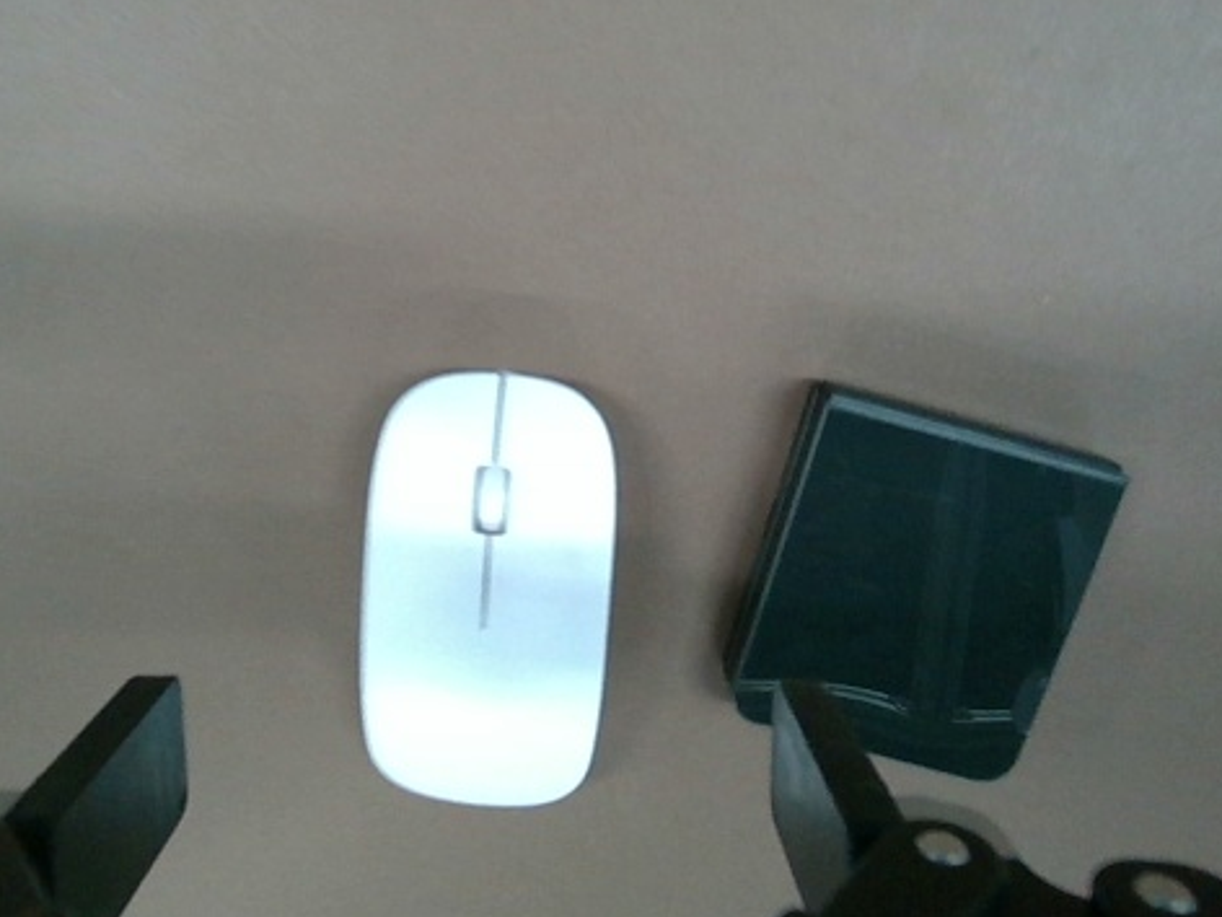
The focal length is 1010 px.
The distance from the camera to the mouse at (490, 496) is 224mm.
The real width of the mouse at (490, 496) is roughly 56mm.
